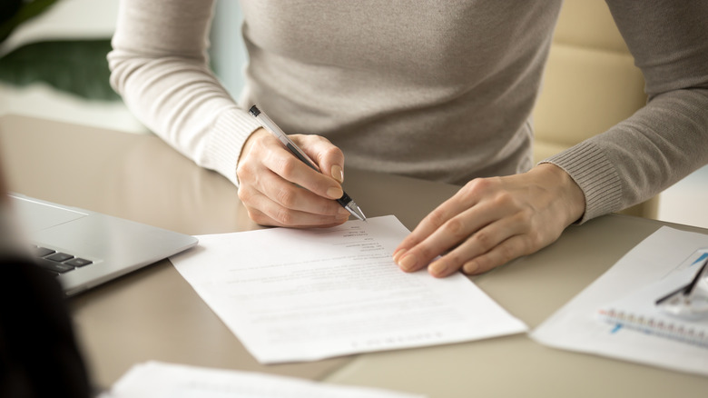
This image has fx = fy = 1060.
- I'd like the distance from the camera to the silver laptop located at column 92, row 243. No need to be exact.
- Looks like 90 centimeters.
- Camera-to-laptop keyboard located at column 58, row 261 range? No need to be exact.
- 86 centimeters or so.
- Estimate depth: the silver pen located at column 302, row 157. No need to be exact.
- Roughly 100 centimeters.
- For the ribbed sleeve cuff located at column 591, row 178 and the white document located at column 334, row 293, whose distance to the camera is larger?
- The ribbed sleeve cuff is more distant.
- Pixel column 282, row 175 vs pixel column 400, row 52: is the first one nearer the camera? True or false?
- True.
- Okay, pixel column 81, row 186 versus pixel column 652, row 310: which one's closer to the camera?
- The nearer one is pixel column 652, row 310.
